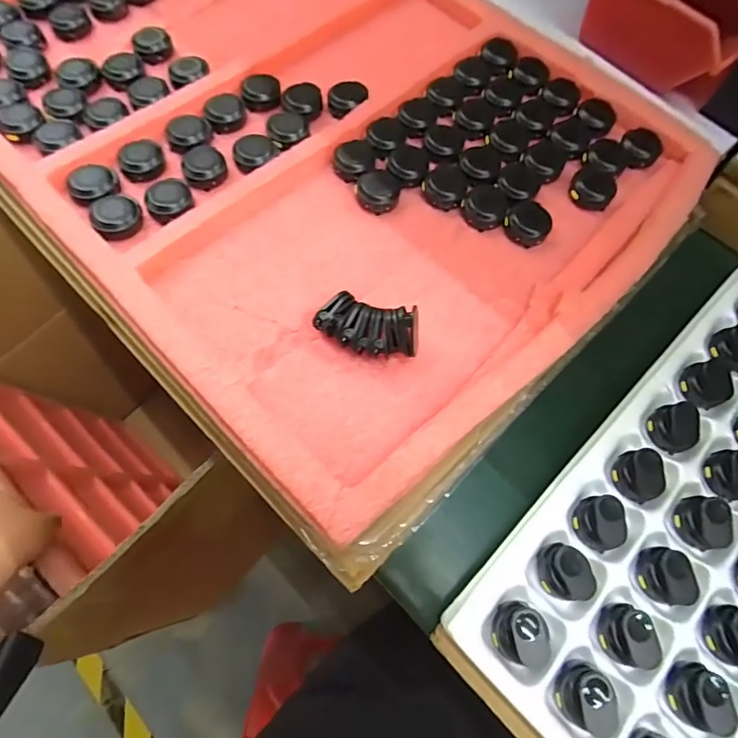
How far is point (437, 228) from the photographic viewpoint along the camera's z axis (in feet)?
1.040

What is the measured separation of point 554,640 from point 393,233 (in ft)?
0.863

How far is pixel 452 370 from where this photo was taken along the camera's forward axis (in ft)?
0.902

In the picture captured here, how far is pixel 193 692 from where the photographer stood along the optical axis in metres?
0.907

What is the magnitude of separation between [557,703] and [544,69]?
430mm

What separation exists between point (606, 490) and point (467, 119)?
27.9 centimetres

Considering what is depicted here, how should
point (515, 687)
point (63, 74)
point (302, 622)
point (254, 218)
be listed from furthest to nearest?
point (302, 622) > point (63, 74) > point (254, 218) > point (515, 687)

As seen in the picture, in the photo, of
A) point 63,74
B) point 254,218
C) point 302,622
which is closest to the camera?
point 254,218

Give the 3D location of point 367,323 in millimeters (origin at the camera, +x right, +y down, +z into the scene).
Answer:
(-1, -26, 264)

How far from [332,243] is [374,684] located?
0.352 m

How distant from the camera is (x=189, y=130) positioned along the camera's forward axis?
1.075ft

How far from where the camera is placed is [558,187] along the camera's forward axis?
0.332 metres

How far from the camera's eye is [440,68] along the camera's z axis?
0.365 m

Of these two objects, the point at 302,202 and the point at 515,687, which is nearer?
the point at 515,687

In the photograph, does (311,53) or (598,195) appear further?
(311,53)

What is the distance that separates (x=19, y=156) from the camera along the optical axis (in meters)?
0.298

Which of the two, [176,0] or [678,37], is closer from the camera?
[678,37]

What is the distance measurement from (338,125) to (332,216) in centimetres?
7.1

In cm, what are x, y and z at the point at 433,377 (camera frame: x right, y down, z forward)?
(3.7, 0.5, 27.3)

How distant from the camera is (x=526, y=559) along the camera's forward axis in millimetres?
279

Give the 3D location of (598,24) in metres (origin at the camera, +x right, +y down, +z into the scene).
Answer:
(0.175, -0.263, 0.359)

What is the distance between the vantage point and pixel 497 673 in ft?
0.833

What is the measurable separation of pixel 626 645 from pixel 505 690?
0.070 metres
